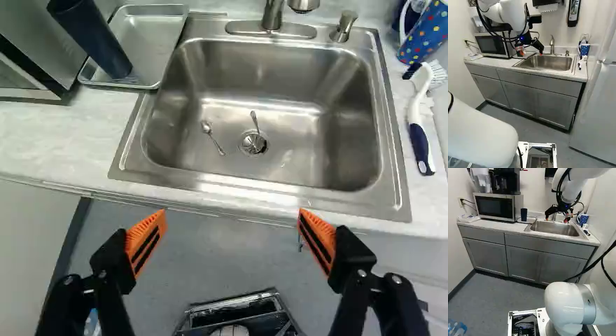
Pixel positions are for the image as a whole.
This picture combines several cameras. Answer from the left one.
### What's the camera's distance to the metal tray at pixel (149, 39)? Measure in centimeters. Round it.
49

### How distant is the steel sink at pixel (280, 87) from pixel (269, 269)? Measure in centimeters. Round it.
100

### Ranking pixel (320, 174) and the dark cup at pixel (90, 39) by distance from the camera, which comes out farther?
pixel (320, 174)

### farther from camera: the steel sink at pixel (280, 87) than the brush at pixel (417, 129)? (Y/N)
Y

### Could you estimate how far the small spoon at pixel (213, 137) is from the camera? Measure in centimeters. Round it.
61

### I'd like the distance from the camera to pixel (86, 225). Measure in centimeters. Round it.
113

### what is distance of the drain at pixel (252, 144) to the camera
Measure in centimeters. Round it.
60

### Pixel (269, 269) is how far from the camera? Measure in centimeters. Round it.
104

